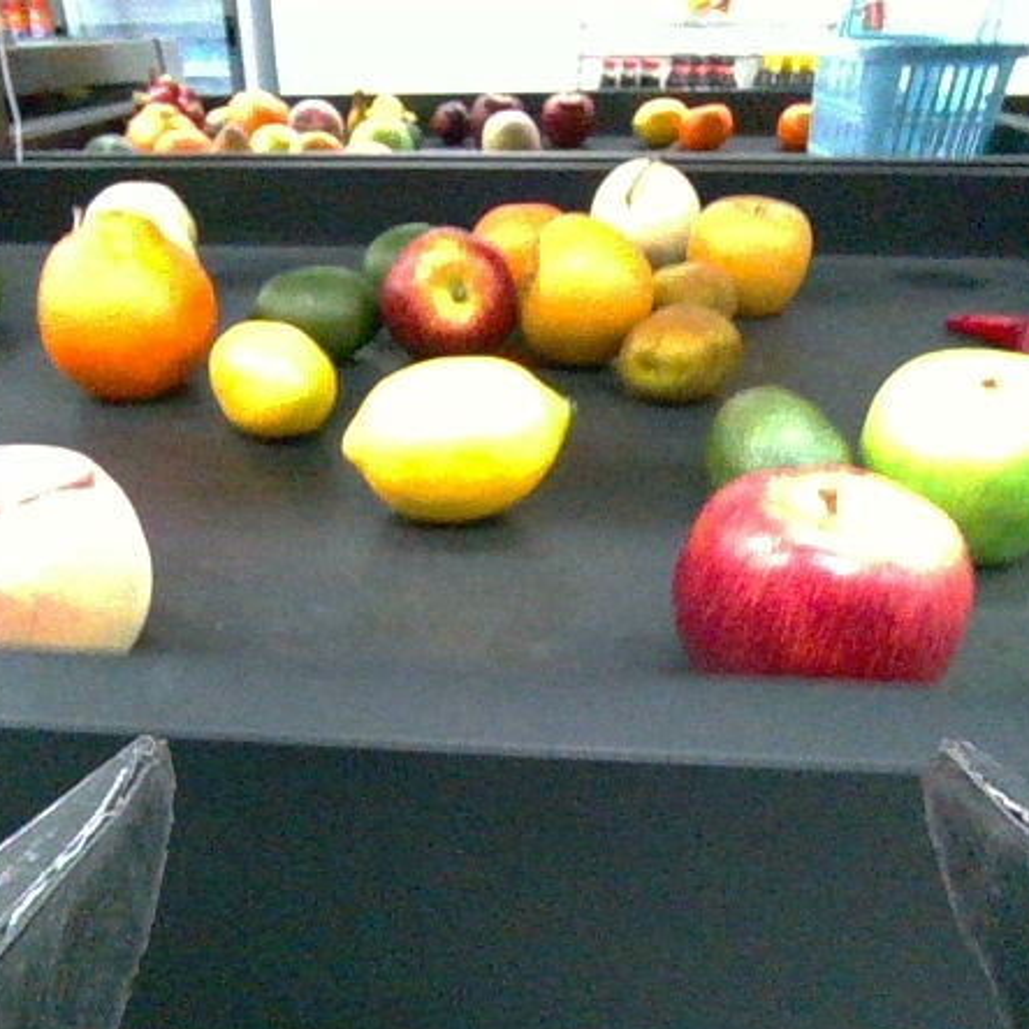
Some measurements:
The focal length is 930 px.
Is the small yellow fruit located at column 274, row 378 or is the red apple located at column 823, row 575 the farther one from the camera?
The small yellow fruit.
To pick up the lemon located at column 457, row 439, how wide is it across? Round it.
3 in.
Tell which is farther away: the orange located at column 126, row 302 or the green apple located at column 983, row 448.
The orange.
